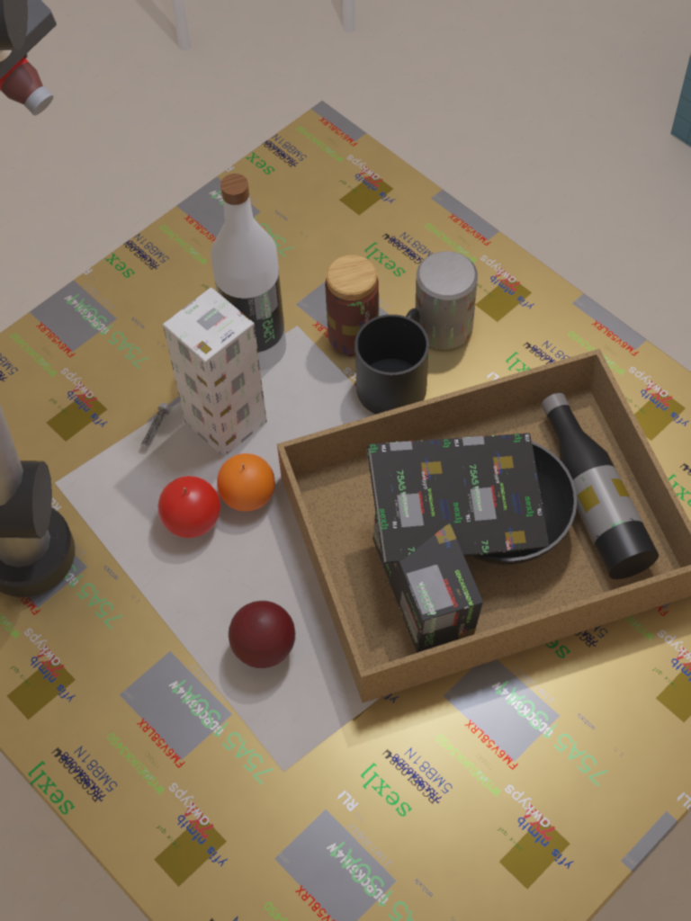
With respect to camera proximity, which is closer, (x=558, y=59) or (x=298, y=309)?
(x=298, y=309)

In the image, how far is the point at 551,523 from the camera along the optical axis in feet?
5.220

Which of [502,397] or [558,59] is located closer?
[502,397]

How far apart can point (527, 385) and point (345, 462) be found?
23.5cm

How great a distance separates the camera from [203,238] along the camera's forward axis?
1841mm

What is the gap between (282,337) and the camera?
67.29 inches

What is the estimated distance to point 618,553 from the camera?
1527 mm

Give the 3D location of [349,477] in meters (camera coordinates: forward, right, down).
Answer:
(1.646, 0.005, 0.020)

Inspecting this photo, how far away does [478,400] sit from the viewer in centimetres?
164.1

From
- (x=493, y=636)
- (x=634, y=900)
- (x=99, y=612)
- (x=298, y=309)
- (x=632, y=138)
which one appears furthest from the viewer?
(x=632, y=138)

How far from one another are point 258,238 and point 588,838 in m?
0.736

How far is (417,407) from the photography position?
1.609m

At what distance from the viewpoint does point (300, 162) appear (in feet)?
6.252

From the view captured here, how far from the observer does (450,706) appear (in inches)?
59.15

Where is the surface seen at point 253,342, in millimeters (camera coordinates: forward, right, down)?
(1542, -102, -131)

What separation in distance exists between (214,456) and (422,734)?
0.423m

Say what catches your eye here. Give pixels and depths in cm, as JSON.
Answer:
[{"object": "mug", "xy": [391, 353], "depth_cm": 172.1}, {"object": "box", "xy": [217, 371], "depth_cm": 152.4}]

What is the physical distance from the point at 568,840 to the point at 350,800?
22.8 centimetres
